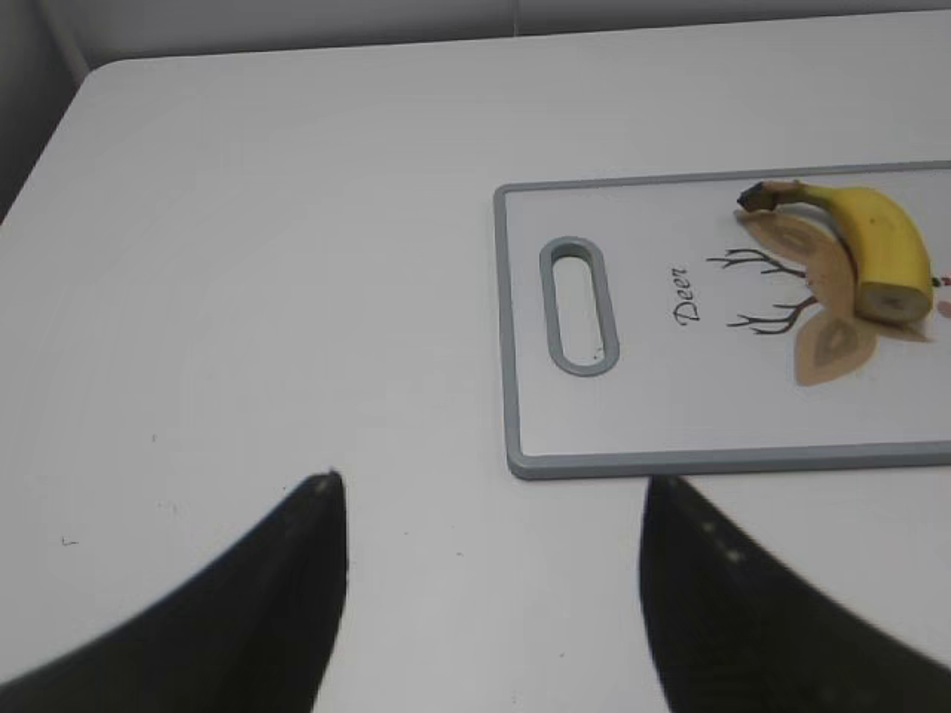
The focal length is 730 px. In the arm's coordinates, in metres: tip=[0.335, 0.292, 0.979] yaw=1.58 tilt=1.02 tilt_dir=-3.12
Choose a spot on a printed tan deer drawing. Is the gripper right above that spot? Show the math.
Printed tan deer drawing: pixel (825, 342)
Spot straight below the gripper: below the image
Offset right in the image ≈ 0.185 m
Offset up in the image ≈ 0.203 m
Image right, in the arm's axes = (cos(yaw), sin(yaw)) = (cos(1.58), sin(1.58)) = (-0.009, 1.000)
Image up, in the arm's axes = (-sin(yaw), cos(yaw)) = (-1.000, -0.009)
Move = offset right * image right + offset up * image up = 0.185 * (-0.009, 1.000) + 0.203 * (-1.000, -0.009) = (-0.205, 0.183) m
New position = tip + move = (0.335, 0.292) + (-0.205, 0.183) = (0.130, 0.475) m
Length of the move = sqrt((-0.205)^2 + 0.183^2) = 0.275 m
Lined up (within 0.02 m)? 0.275 >= 0.02, so no
